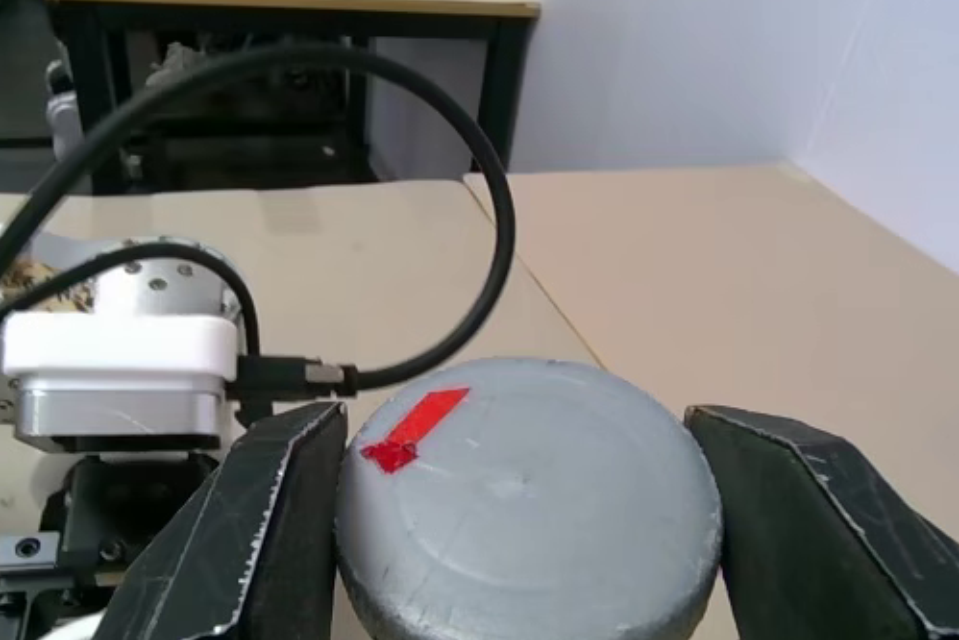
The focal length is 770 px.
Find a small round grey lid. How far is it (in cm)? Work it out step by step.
Pixel: (531, 508)
Endpoints: (337, 534), (721, 534)
Span in pixels = 721 - 337 = 384 px
Actual span ≈ 4.3 cm
Distance from the camera = focal length × actual span / span in pixels = 770 × 4.3 / 384 = 8.6 cm
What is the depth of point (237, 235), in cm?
57.4
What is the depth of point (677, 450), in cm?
9.3
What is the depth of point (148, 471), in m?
0.243
